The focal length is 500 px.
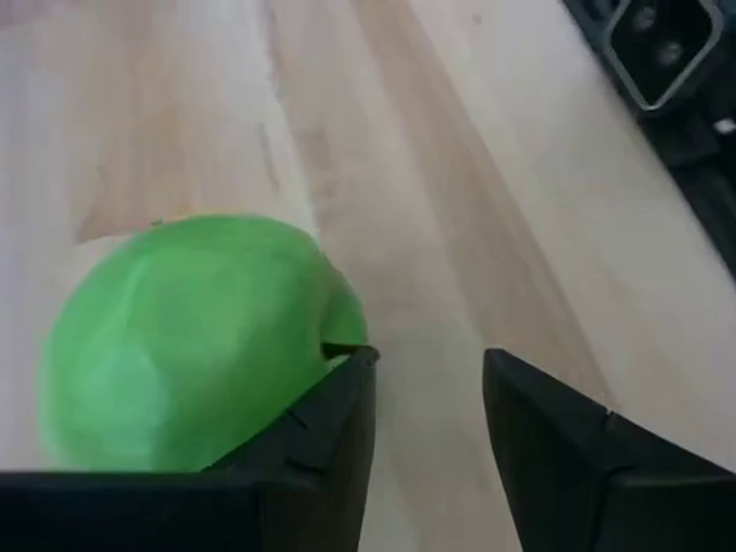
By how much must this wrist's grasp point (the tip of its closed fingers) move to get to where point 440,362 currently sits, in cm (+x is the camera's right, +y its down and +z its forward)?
(1.1, 1.0, 6.0)

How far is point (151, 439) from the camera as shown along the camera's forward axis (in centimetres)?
10.1

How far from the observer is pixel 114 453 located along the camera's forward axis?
0.103 meters

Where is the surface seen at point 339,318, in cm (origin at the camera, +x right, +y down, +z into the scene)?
(-0.7, 1.1, 13.3)

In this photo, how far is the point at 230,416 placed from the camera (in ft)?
0.344

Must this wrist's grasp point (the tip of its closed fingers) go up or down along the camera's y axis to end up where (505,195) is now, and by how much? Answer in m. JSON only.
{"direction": "up", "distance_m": 0.051}

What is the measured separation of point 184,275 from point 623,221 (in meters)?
0.159

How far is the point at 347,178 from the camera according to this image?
197 millimetres

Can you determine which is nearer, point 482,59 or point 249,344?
point 249,344

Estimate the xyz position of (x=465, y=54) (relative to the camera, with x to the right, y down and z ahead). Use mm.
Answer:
(44, -99, 220)

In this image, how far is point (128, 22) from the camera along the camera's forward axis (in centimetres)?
23.2

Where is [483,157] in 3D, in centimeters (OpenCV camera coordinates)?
(4.7, -4.8, 19.9)

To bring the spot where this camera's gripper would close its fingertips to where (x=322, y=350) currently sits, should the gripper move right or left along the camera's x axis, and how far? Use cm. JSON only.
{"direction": "left", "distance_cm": 2.6}

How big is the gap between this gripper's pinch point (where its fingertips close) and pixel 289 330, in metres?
0.034

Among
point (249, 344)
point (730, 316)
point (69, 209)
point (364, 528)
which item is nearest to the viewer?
point (249, 344)

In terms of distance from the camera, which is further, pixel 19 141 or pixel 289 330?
pixel 19 141

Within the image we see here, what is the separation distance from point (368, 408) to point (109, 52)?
0.217 metres

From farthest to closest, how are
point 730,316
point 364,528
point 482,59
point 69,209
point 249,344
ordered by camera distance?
point 482,59 → point 69,209 → point 730,316 → point 364,528 → point 249,344

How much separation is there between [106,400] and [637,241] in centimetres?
17.9

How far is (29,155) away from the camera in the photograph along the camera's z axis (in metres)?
0.205

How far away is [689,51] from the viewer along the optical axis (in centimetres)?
16.8

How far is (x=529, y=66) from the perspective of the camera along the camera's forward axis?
216mm

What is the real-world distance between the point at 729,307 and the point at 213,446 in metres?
0.179

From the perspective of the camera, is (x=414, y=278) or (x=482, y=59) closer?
(x=414, y=278)

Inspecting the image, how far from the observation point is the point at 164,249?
119 millimetres

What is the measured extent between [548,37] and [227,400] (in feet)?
0.692
